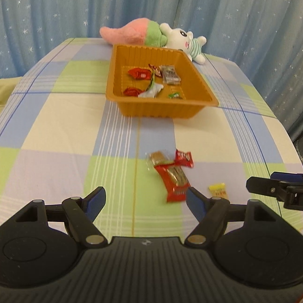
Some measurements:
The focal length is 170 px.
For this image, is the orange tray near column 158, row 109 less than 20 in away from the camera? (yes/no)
Yes.
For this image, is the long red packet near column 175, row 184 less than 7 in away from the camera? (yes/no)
No.
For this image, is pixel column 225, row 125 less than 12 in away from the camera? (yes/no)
No.
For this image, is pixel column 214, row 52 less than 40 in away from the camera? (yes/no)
Yes.
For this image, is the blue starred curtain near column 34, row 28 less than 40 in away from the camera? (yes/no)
Yes.
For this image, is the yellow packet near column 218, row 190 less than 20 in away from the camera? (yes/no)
Yes.
